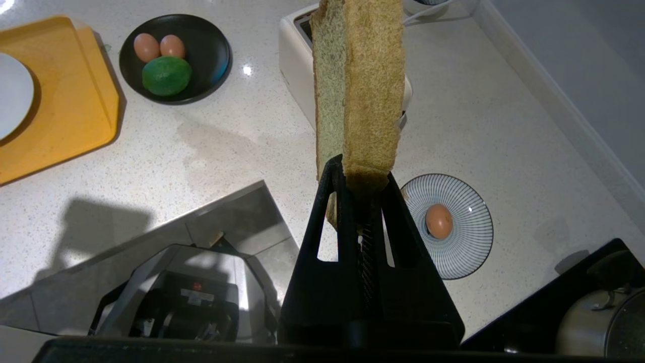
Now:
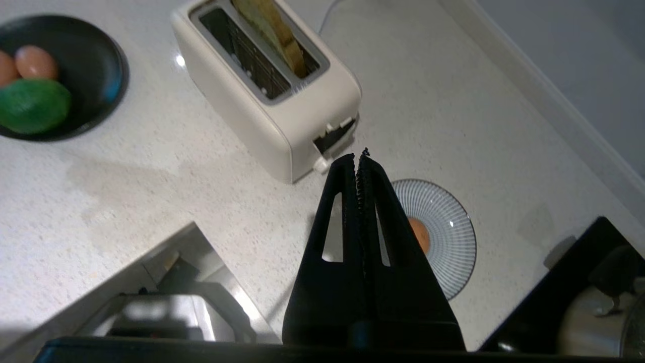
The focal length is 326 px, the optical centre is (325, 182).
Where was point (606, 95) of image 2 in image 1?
[631, 129]
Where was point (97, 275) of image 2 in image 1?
[187, 206]
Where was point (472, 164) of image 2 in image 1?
[499, 173]
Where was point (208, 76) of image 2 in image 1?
[298, 67]
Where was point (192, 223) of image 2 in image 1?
[262, 180]
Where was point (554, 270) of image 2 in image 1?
[562, 277]
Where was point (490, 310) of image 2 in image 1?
[498, 298]
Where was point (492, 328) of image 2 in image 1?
[499, 313]
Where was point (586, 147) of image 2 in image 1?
[610, 175]
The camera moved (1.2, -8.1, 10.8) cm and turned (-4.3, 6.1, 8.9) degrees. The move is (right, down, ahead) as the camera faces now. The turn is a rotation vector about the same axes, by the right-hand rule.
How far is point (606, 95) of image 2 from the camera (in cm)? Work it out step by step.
In image 1: (631, 129)
Lens distortion: small
With the camera's turn undone = (631, 129) rotated by (4.3, -6.1, -8.9) degrees = (564, 68)
Disparity in x = 564 - 606 = -42 px
Pixels from centre = 564 - 325 = 239 px
Depth = (focal length · move right - pixels from centre · move ahead) / disparity = (326 · 1.2 - 239 · 10.8) / (-42) = (391.2 - 2581.2) / (-42) = -2190 / (-42) = 52.1 cm
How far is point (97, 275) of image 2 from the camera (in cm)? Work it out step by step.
In image 1: (187, 206)
Lens distortion: small
With the camera's turn undone = (187, 206) rotated by (4.3, -6.1, -8.9) degrees = (149, 207)
Disparity in y = 207 - 275 = -68 px
Pixels from centre = 207 - 182 = 25 px
Depth = (focal length · move down - pixels from centre · move ahead) / disparity = (326 · (-8.1) - 25 · 10.8) / (-68) = (-2640.6 - 270) / (-68) = -2910.6 / (-68) = 42.8 cm
